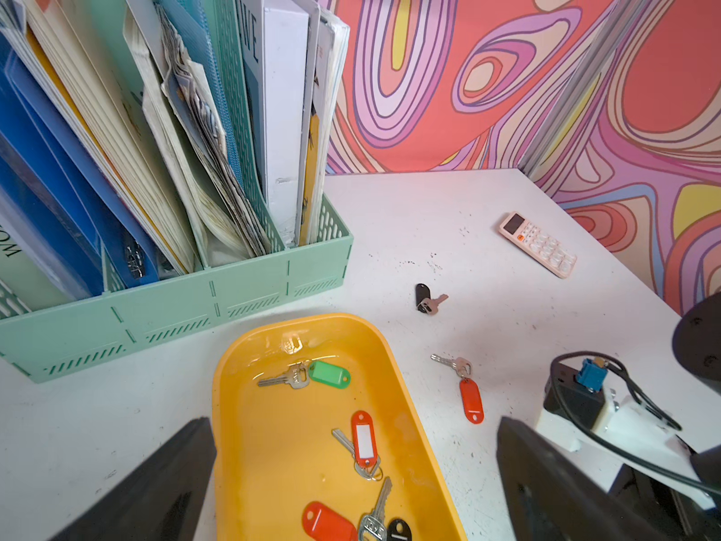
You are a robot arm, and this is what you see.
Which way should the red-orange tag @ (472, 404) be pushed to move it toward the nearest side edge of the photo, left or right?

right

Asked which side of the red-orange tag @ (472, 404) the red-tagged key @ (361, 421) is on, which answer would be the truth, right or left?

left

